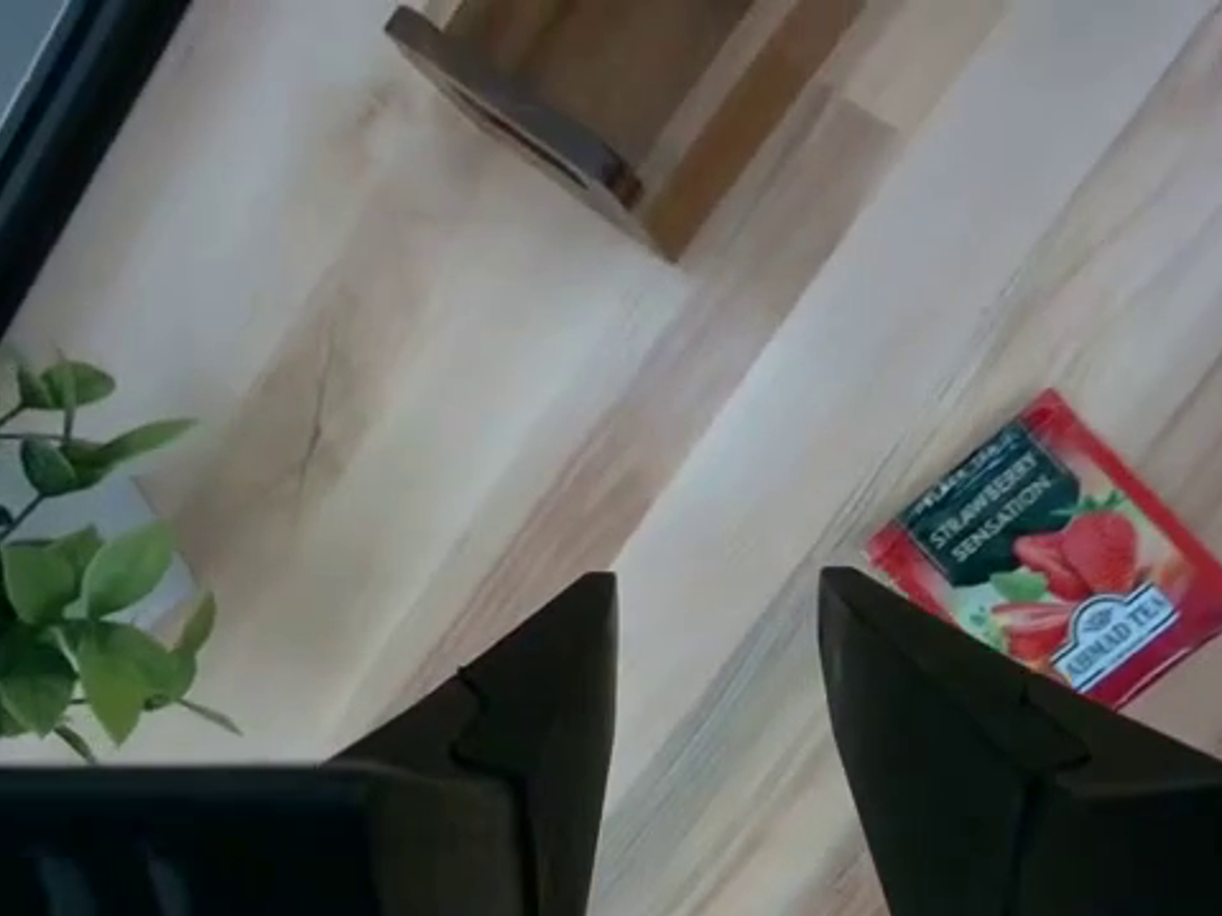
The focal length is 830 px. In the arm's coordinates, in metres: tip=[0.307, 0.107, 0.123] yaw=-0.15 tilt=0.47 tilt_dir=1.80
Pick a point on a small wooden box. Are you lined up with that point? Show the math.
Small wooden box: pixel (572, 75)
Spot straight below the gripper: (769, 570)
Offset right in the picture ≈ -0.053 m
Offset up in the picture ≈ 0.144 m
Picture right, in the arm's axes = (cos(yaw), sin(yaw)) = (cos(-0.15), sin(-0.15)) = (0.989, -0.149)
Picture up, in the arm's axes = (-sin(yaw), cos(yaw)) = (0.149, 0.989)
Move = offset right × picture right + offset up × picture up = -0.053 × (0.989, -0.149) + 0.144 × (0.149, 0.989) = (-0.031, 0.150) m
New position = tip + move = (0.307, 0.107) + (-0.031, 0.150) = (0.276, 0.257) m
Distance to move = √((-0.031)² + 0.150²) = 0.153 m
Lined up (within 0.02 m)? 0.153 ≥ 0.02, so no
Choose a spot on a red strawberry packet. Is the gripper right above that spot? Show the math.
Red strawberry packet: pixel (1037, 549)
Spot straight below the gripper: (769, 570)
Offset right in the picture ≈ 0.071 m
Offset up in the picture ≈ 0.006 m
Picture right, in the arm's axes = (cos(yaw), sin(yaw)) = (cos(-0.15), sin(-0.15)) = (0.989, -0.149)
Picture up, in the arm's axes = (-sin(yaw), cos(yaw)) = (0.149, 0.989)
Move = offset right × picture right + offset up × picture up = 0.071 × (0.989, -0.149) + 0.006 × (0.149, 0.989) = (0.071, -0.005) m
New position = tip + move = (0.307, 0.107) + (0.071, -0.005) = (0.378, 0.102) m
Distance to move = √(0.071² + (-0.005)²) = 0.071 m
Lined up (within 0.02 m)? 0.071 ≥ 0.02, so no
